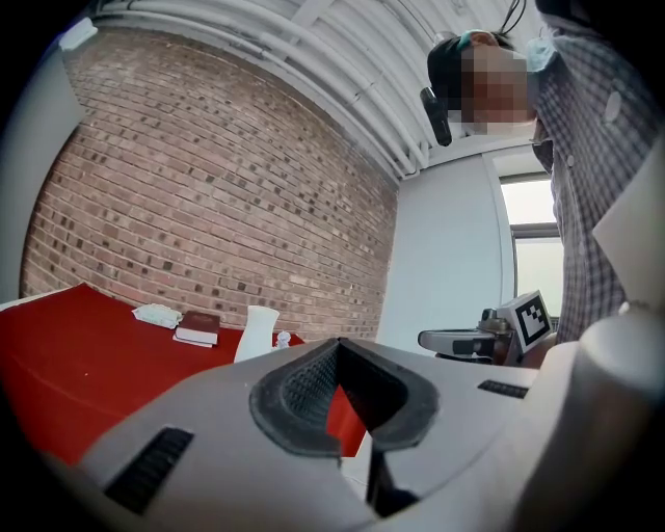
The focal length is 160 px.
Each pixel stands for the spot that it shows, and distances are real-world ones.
Euclidean the spot at (320, 235)–the spot at (250, 175)	57.1 centimetres.
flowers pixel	Not in frame.
vase position in the image	(257, 333)
